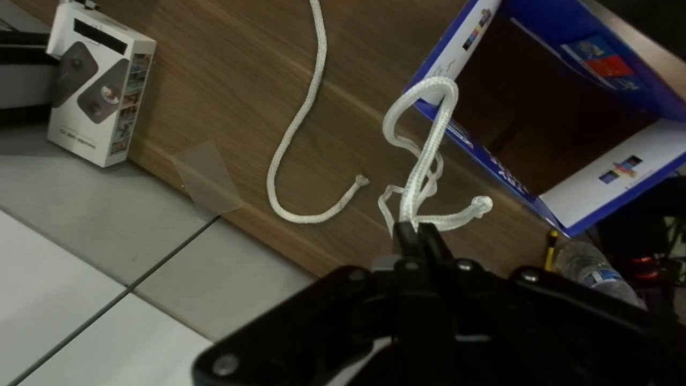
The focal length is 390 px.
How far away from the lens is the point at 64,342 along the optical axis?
446 millimetres

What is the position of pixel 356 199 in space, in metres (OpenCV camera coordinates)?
(0.020, 0.007, 0.686)

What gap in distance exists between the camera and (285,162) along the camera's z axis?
68.6 centimetres

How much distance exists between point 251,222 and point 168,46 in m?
0.332

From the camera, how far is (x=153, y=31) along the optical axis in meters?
0.650

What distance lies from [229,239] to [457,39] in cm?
53.7

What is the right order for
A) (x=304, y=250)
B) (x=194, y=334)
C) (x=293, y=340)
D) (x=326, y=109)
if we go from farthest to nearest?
(x=304, y=250) → (x=326, y=109) → (x=194, y=334) → (x=293, y=340)

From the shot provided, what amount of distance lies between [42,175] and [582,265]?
862 mm

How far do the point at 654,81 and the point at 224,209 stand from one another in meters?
0.650

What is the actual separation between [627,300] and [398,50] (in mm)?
472

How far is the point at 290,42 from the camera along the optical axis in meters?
0.617

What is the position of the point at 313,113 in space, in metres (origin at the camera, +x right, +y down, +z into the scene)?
(-0.052, -0.135, 0.648)

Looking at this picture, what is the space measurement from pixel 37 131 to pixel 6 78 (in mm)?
132

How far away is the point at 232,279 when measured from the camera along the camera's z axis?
667 millimetres

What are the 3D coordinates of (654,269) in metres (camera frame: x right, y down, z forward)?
(0.460, 0.111, 0.585)

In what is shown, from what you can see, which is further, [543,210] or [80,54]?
[80,54]

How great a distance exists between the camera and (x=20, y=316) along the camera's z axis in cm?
44.2

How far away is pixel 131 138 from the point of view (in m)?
0.720

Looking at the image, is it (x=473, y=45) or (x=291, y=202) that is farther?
(x=291, y=202)

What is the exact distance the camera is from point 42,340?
43.4 centimetres

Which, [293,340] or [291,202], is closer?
[293,340]

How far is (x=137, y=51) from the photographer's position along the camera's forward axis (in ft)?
2.042

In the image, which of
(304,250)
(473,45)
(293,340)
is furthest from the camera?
(304,250)
